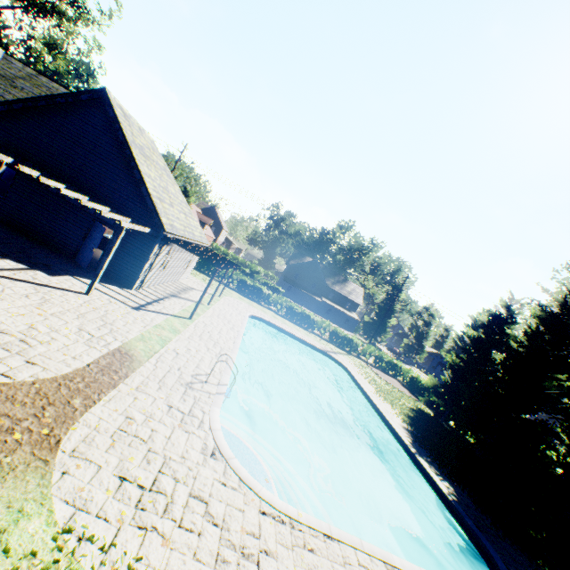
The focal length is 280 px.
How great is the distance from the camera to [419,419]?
21.0 m

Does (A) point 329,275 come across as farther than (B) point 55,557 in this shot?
Yes

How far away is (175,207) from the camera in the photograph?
17484 millimetres

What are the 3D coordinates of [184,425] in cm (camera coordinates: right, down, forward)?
(-249, 348, 707)

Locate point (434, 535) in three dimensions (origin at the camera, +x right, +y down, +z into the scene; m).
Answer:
(5.73, 9.62, 10.94)

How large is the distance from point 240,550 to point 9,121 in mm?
19101

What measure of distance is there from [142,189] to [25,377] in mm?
10108

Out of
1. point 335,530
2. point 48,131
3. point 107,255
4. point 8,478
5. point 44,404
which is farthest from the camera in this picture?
point 48,131

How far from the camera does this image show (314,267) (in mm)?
70250

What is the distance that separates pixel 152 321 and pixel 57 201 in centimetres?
794

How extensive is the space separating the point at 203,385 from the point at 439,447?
15276mm

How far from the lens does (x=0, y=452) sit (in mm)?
4340

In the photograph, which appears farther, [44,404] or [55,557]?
[44,404]

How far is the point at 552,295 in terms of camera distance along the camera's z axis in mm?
20000

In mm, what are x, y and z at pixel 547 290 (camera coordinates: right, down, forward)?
(18636, 411, 20250)

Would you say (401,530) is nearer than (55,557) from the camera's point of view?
No

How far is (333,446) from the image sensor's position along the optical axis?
1553 cm

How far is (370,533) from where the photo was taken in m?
10.2

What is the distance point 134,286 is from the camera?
14266 mm

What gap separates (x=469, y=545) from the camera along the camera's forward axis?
9695 millimetres

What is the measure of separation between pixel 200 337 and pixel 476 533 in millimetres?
12546

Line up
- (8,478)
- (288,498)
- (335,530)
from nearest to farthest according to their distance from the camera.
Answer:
(8,478), (335,530), (288,498)

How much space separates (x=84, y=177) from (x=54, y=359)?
10.6 meters
